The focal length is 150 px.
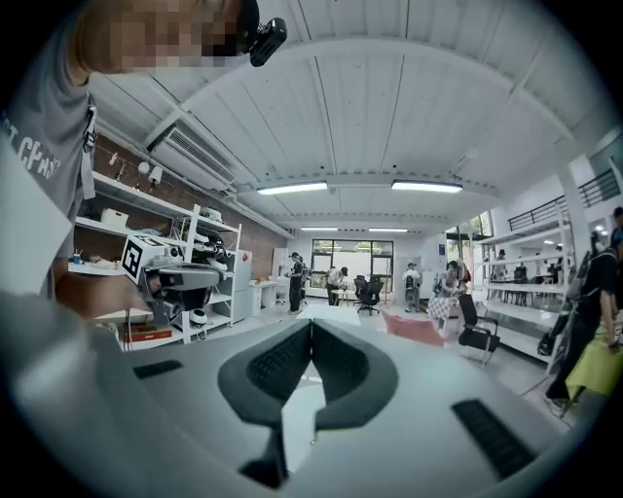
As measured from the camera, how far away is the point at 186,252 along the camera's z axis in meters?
1.509

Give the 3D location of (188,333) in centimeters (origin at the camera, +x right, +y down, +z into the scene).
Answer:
(-162.7, 114.2, 139.1)

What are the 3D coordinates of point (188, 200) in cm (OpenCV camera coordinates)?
(-225.2, -80.7, 211.0)

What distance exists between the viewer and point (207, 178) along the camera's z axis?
2.005m

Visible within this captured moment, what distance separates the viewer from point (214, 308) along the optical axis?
7.728 ft

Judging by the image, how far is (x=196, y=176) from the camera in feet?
6.283

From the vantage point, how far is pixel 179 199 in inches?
76.08

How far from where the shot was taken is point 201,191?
7.425 feet

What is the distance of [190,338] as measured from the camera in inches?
54.88

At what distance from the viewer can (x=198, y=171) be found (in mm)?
1796

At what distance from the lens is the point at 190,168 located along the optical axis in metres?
1.709
